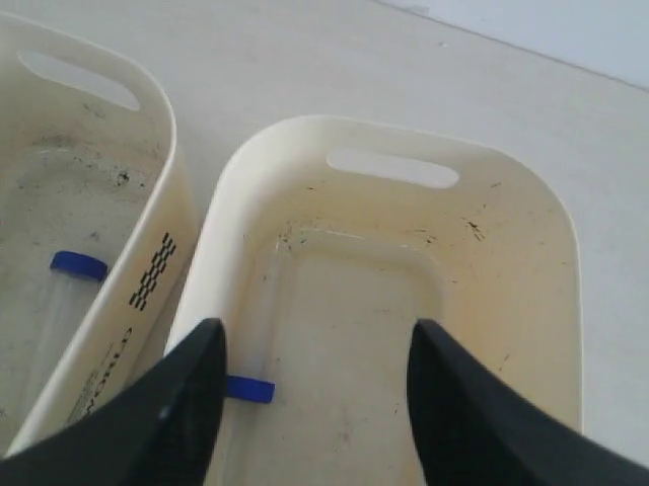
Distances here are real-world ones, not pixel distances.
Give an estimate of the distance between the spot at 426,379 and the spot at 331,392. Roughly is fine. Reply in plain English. roughly 25 centimetres
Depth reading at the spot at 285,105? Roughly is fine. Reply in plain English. About 40 centimetres from the camera.
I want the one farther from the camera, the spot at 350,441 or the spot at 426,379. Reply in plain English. The spot at 350,441, it's more distant.
